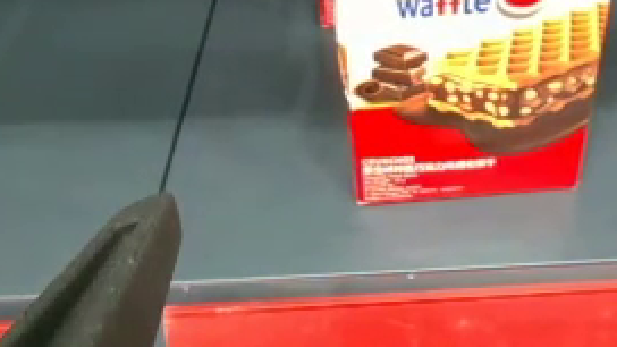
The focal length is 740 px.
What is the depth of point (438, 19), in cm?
26.2
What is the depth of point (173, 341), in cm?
27.6
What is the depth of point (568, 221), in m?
0.305
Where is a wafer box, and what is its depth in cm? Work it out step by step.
Position in the image: (472, 5)
Edges: (334, 19), (609, 19)
Apparent size = 609 − 334 = 275 px
Actual size ≈ 9.9 cm
Depth = focal length × actual size / apparent size = 740 × 9.9 / 275 = 26.6 cm
